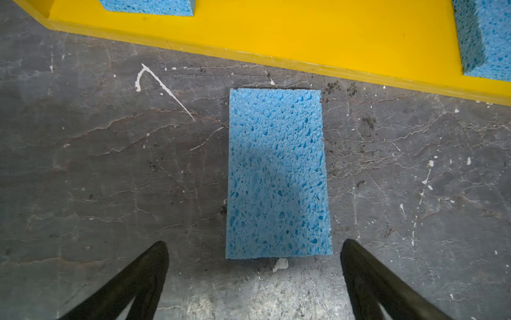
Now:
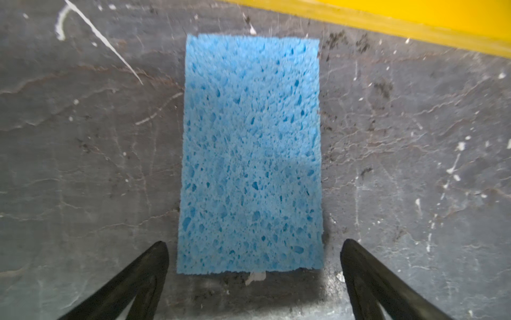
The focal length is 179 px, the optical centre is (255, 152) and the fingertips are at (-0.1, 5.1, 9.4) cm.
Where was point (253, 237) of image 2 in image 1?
[280, 231]
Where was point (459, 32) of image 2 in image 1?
[419, 82]
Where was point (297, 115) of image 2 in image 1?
[307, 143]
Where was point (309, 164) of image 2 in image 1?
[318, 177]
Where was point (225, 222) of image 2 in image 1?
[260, 219]
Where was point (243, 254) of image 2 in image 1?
[273, 243]
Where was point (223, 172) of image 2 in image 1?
[257, 183]
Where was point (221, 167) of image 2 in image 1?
[255, 180]
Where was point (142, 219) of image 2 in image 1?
[194, 221]
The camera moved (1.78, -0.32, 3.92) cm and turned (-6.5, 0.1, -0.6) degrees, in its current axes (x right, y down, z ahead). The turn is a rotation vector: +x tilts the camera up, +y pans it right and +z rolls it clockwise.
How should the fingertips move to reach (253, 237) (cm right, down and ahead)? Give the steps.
Match in image 1: (280, 231)
Lens distortion: small
With the camera's turn undone = (280, 231) rotated by (6.5, -0.1, 0.6) degrees = (278, 208)
Shift in y = 208 - 237 = -29 px
Pixels from centre = 208 - 152 = 56 px
Depth = (focal length * move down - pixels from centre * move ahead) / shift = (179 * (-0.32) - 56 * 3.92) / (-29) = (-57.28 - 219.52) / (-29) = -276.8 / (-29) = 9.5 cm
Right of the camera: about -0.1 cm
Down from the camera: about 4.2 cm
Offset = (right, down, depth) - fingertips = (-0.1, 4.2, 9.5) - (-0.1, 5.1, 9.4) = (0.0, -0.9, 0.1) cm
Would the fingertips close on that exact spot? maybe
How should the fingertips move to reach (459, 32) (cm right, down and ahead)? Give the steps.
Match in image 1: (419, 82)
Lens distortion: small
With the camera's turn undone = (419, 82) rotated by (6.5, -0.1, 0.6) degrees = (428, 59)
Shift in x = 428 - 459 = -31 px
Pixels from centre = 428 - 255 = 173 px
Depth = (focal length * move right - pixels from centre * move ahead) / shift = (179 * 1.78 - 173 * 3.92) / (-31) = (318.62 - 678.16) / (-31) = -359.54 / (-31) = 11.6 cm
Right of the camera: about 13.3 cm
Down from the camera: about -7.2 cm
Offset = (right, down, depth) - fingertips = (13.3, -7.2, 11.6) - (-0.1, 5.1, 9.4) = (13.4, -12.3, 2.2) cm
Would the fingertips close on that exact spot? no
